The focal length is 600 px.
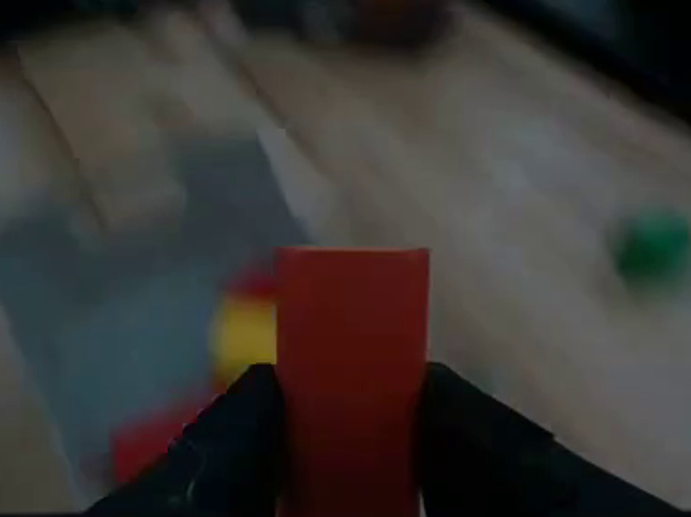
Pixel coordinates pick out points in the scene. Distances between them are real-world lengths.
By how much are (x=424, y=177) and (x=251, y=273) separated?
5.74 inches

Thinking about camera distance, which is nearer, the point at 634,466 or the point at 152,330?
the point at 634,466

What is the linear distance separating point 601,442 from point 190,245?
8.96 inches

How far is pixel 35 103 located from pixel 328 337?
1.402 ft

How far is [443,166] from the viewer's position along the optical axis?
1.351 ft

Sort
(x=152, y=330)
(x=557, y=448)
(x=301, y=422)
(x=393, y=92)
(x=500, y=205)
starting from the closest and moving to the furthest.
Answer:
(x=557, y=448), (x=301, y=422), (x=152, y=330), (x=500, y=205), (x=393, y=92)

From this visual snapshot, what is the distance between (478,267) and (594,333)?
0.230 ft

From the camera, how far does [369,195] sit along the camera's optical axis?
0.39 metres

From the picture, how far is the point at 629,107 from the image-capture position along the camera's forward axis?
0.47m

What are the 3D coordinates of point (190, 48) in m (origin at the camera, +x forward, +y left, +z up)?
(0.494, 0.129, 0.174)

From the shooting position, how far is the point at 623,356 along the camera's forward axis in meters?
0.32

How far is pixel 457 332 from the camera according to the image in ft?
1.05

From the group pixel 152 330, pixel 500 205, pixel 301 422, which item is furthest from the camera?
pixel 500 205

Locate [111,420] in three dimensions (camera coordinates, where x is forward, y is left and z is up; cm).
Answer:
(26.9, 11.0, -7.6)

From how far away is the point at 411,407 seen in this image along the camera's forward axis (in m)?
0.10

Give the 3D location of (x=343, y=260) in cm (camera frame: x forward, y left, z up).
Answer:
(9.8, 0.1, 0.0)

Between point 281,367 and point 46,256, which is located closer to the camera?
point 281,367

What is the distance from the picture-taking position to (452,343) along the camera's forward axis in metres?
0.32

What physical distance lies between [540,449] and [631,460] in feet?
0.80

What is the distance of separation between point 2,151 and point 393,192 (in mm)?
268

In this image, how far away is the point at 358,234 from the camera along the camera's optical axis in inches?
14.36

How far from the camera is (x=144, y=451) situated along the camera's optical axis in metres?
0.25

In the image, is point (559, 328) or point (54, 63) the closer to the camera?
point (559, 328)
